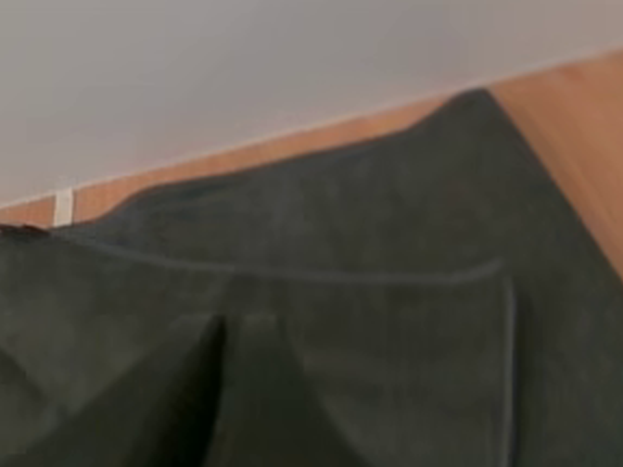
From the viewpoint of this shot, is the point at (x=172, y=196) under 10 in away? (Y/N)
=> N
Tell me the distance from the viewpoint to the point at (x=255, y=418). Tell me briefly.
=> I'd estimate 3.6 in.
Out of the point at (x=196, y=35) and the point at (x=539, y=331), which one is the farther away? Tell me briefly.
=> The point at (x=196, y=35) is farther.
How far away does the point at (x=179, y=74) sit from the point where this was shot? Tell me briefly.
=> 19.8 in, roughly.
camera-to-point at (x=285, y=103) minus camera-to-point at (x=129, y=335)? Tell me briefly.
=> 3.4 in behind.
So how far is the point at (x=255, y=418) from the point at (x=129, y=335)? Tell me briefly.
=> Looks like 14.3 in.
